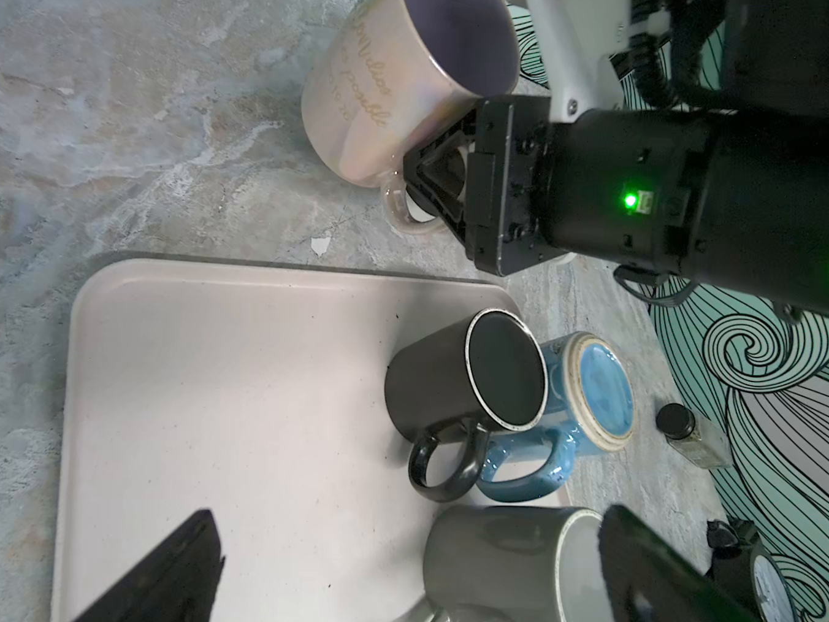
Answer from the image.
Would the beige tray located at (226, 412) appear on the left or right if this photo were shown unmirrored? left
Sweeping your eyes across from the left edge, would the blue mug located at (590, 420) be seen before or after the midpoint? after
